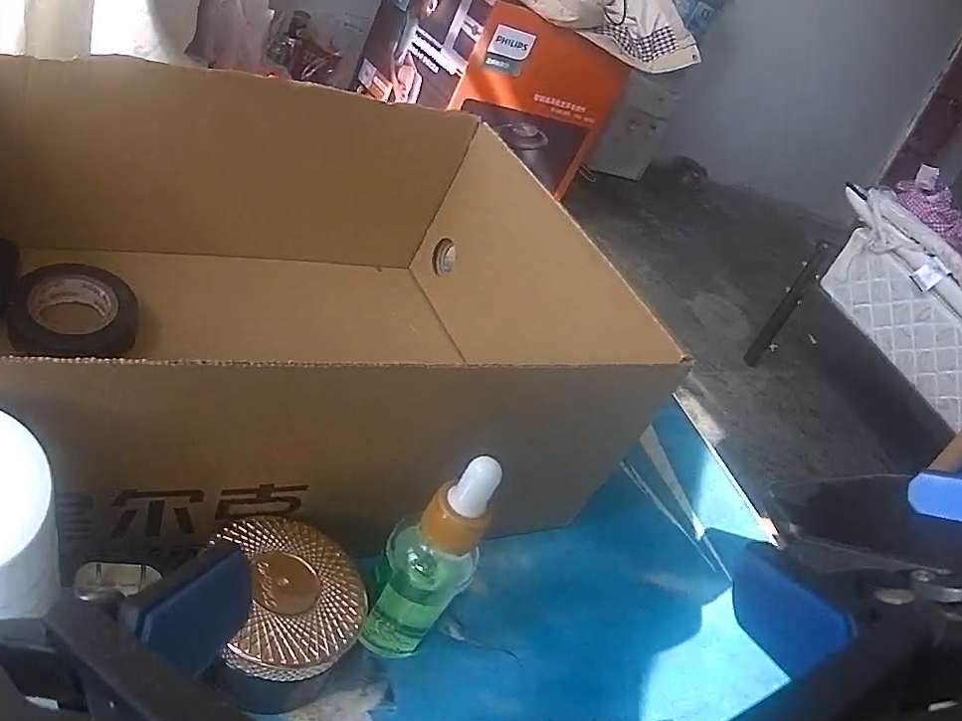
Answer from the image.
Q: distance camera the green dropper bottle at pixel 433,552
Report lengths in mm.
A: About 247 mm.
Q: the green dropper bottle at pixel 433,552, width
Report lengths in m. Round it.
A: About 0.03 m.
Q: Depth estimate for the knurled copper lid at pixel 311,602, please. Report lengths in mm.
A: About 232 mm.
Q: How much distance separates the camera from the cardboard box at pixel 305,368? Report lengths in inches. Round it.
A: About 8 in.
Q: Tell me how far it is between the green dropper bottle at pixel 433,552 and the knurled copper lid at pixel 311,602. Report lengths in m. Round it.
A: About 0.04 m.
